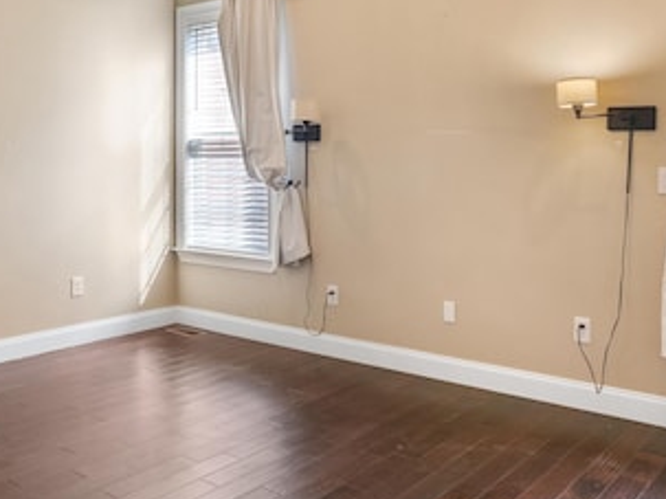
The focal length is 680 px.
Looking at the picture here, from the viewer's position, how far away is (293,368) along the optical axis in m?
4.51

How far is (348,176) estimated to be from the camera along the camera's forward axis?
4.59 meters

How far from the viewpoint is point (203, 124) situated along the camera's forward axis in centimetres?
547

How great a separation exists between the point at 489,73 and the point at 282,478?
2441 mm

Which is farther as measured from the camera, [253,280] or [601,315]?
[253,280]

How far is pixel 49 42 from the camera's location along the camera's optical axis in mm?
4743

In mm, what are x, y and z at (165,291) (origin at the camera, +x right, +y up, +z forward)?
(-1362, -325, 5718)

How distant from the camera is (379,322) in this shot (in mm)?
4518

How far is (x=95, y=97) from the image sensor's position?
16.6ft

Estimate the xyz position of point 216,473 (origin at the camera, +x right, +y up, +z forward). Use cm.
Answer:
(-49, -94, 303)

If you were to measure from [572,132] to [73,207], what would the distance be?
3484 millimetres

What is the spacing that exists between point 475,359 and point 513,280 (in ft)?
1.77

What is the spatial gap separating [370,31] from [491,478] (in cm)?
279

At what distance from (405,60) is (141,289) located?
281 centimetres

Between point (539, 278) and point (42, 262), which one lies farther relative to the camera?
point (42, 262)

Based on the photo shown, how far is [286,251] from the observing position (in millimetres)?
4800

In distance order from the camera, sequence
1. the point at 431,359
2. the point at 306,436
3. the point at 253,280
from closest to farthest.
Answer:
1. the point at 306,436
2. the point at 431,359
3. the point at 253,280

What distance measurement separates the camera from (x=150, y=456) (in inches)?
127

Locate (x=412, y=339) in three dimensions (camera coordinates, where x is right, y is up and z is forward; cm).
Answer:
(50, -56, 437)

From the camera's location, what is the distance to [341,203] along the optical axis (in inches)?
183

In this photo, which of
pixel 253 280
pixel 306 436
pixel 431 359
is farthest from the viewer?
pixel 253 280

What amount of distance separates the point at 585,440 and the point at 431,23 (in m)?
2.49
